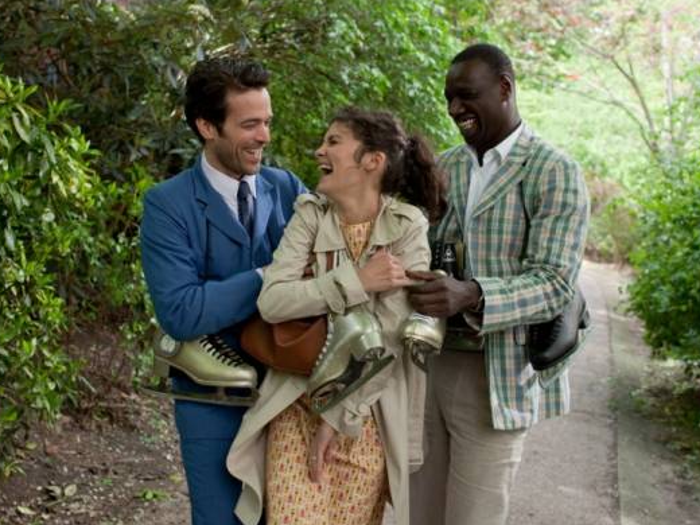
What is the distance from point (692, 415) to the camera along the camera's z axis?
701 cm

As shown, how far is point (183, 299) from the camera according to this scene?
251 cm

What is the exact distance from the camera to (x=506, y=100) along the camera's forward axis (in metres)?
2.86

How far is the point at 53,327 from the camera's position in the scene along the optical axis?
14.9 ft

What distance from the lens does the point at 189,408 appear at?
267 centimetres

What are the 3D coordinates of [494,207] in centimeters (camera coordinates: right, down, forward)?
(42, -16, 284)

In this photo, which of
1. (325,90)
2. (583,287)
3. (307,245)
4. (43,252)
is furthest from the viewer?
(583,287)

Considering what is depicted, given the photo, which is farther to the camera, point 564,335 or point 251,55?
point 251,55

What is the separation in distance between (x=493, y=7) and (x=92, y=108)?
31.5ft

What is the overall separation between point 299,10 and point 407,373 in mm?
3947

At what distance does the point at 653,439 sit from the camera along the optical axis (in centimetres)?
667

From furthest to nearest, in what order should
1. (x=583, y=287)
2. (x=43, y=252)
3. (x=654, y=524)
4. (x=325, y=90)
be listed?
(x=583, y=287) → (x=325, y=90) → (x=654, y=524) → (x=43, y=252)

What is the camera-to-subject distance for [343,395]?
244cm

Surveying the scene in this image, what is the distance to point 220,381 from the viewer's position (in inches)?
100

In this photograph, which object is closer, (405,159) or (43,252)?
(405,159)

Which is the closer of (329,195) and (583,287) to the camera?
(329,195)

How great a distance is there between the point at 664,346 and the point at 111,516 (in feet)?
16.7

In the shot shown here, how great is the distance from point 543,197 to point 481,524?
987 millimetres

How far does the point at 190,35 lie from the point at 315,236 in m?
3.07

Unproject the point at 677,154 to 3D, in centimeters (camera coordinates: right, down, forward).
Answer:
(369, -122, 1115)

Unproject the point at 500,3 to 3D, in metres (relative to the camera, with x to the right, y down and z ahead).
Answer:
(2.18, -3.76, 14.33)

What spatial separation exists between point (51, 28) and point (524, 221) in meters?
3.26

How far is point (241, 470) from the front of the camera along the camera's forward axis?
2592mm
